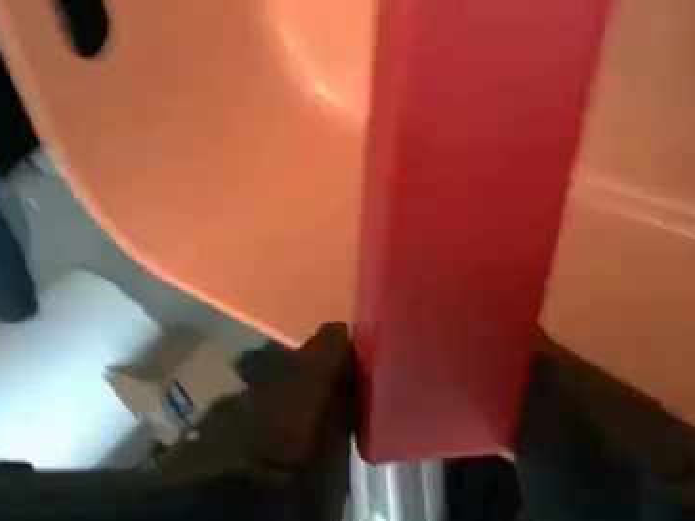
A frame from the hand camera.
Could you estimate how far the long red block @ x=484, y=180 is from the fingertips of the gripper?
1.6 inches
